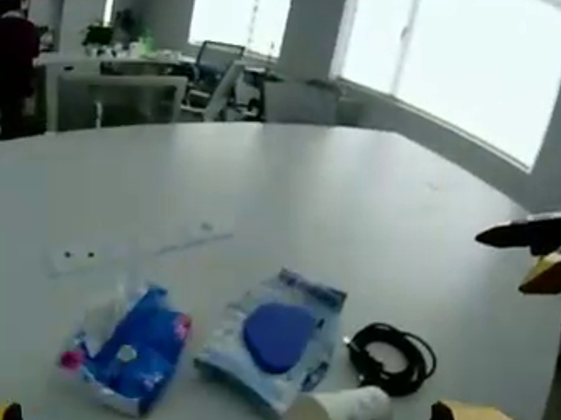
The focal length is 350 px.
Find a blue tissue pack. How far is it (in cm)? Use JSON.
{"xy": [268, 375], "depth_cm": 33.6}
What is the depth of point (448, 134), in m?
2.050
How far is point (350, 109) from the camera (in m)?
2.729
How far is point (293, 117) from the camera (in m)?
1.539
